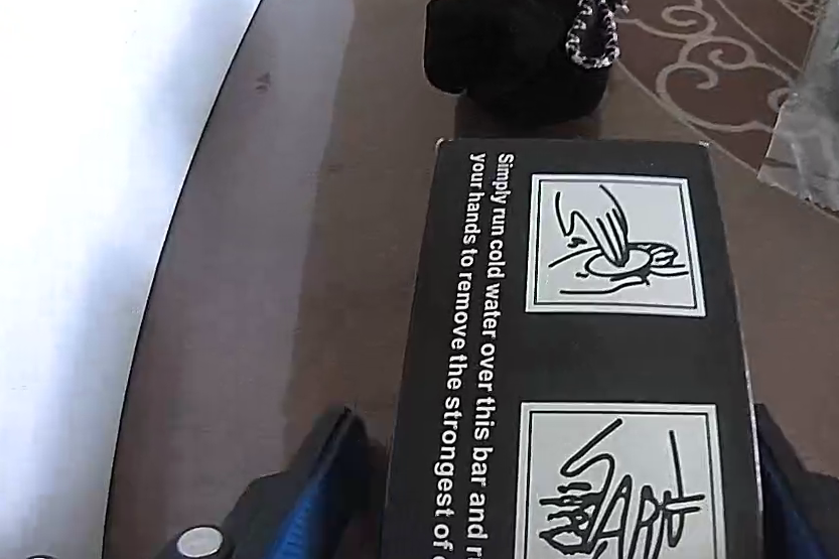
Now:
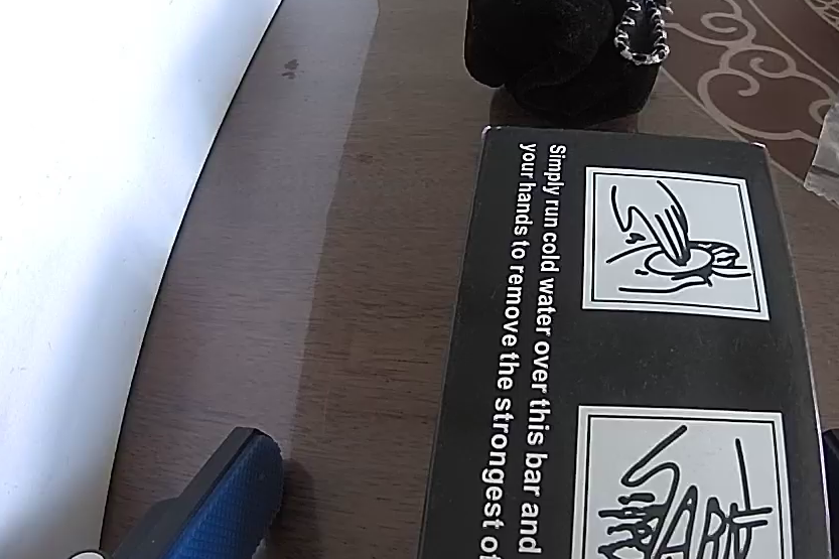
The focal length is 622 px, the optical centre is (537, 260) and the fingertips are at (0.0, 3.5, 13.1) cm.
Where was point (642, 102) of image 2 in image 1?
[594, 103]
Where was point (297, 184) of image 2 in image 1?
[273, 199]
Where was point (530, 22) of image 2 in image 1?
[483, 33]
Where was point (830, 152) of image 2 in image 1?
[785, 143]
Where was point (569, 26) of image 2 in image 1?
[520, 34]
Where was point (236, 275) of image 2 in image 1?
[217, 290]
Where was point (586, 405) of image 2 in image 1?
[528, 402]
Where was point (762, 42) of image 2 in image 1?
[723, 34]
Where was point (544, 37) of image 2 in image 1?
[496, 47]
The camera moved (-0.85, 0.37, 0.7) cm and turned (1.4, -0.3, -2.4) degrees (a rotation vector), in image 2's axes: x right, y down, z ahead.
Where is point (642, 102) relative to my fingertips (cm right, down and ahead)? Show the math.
Match in image 1: (594, 103)
Lens distortion: small
Without the rotation = (594, 103) rotated by (-1.4, 0.3, 2.4) degrees = (603, 122)
Disparity in x = 603 - 642 = -39 px
Pixels from centre = 603 - 537 = 66 px
Depth = (focal length * move right - pixels from centre * move ahead) / disparity = (622 * (-0.85) - 66 * 0.7) / (-39) = (-528.7 - 46.2) / (-39) = -574.9 / (-39) = 14.7 cm
Right of the camera: about 2.6 cm
Down from the camera: about -3.9 cm
From the fingertips = (right, down, depth) - fingertips = (2.6, -3.9, 14.7) - (0.0, 3.5, 13.1) = (2.6, -7.4, 1.6) cm
Would closing now pinch that exact spot? no
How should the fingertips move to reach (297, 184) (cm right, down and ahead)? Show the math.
Match in image 1: (273, 199)
Lens distortion: too large to triangulate
Estimated depth: about 16.1 cm
Right of the camera: about -6.6 cm
Down from the camera: about -2.1 cm
From the fingertips = (right, down, depth) - fingertips = (-6.6, -2.1, 16.1) - (0.0, 3.5, 13.1) = (-6.6, -5.6, 3.0) cm
Would closing now pinch that exact spot? no
